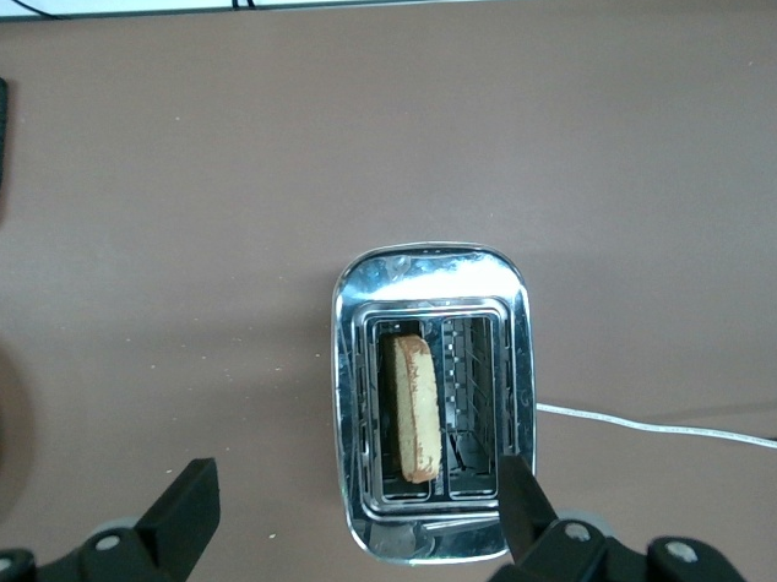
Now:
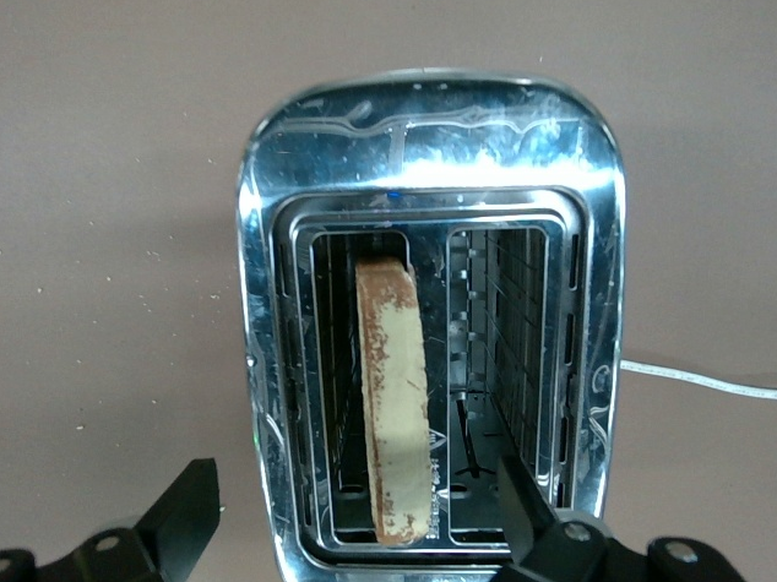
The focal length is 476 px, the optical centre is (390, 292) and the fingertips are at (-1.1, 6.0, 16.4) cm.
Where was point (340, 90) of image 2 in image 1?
[389, 252]
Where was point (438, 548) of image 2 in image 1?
[442, 501]
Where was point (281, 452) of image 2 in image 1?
[353, 443]
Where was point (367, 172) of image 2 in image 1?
[401, 290]
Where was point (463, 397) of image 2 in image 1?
[454, 434]
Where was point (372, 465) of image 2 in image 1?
[411, 431]
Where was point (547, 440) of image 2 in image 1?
[501, 431]
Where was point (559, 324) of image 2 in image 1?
[501, 365]
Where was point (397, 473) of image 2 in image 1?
[424, 432]
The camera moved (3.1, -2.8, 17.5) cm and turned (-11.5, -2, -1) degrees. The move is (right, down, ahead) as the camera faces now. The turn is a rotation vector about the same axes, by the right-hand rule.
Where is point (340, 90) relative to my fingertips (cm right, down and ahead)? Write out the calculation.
Match in image 1: (389, 252)
Lens distortion: small
Without the rotation = (389, 252) rotated by (11.5, 2, 1) degrees = (408, 153)
Parallax in x = 408 - 340 = 68 px
Pixels from centre = 408 - 390 = 18 px
Depth = (focal length * move right - pixels from centre * move ahead) / parallax = (476 * 3.1 - 18 * 17.5) / 68 = (1475.6 - 315) / 68 = 1160.6 / 68 = 17.1 cm
Right of the camera = (x - centre x) * depth / focal length = (340 - 390) * 17.1 / 476 = -1.8 cm
Down from the camera = (y - centre y) * depth / focal length = (90 - 292) * 17.1 / 476 = -7.3 cm
From the fingertips = (right, down, depth) - fingertips = (-1.8, -7.3, 17.1) - (-1.1, 6.0, 16.4) = (-0.7, -13.3, 0.7) cm
Between the fingers? no
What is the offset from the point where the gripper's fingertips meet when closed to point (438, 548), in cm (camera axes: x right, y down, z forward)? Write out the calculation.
Match in image 1: (442, 501)
Lens distortion: small
Without the rotation = (442, 501) rotated by (11.5, 2, 1) degrees = (452, 397)
Parallax in y = 397 - 548 = -151 px
Pixels from centre = 397 - 292 = 105 px
Depth = (focal length * move down - pixels from centre * move ahead) / parallax = (476 * (-2.8) - 105 * 17.5) / (-151) = (-1332.8 - 1837.5) / (-151) = -3170.3 / (-151) = 21.0 cm
Right of the camera = (x - centre x) * depth / focal length = (438 - 390) * 21.0 / 476 = 2.1 cm
Down from the camera = (y - centre y) * depth / focal length = (548 - 292) * 21.0 / 476 = 11.3 cm
From the fingertips = (right, down, depth) - fingertips = (2.1, 11.3, 21.0) - (-1.1, 6.0, 16.4) = (3.2, 5.3, 4.6) cm
Between the fingers? no
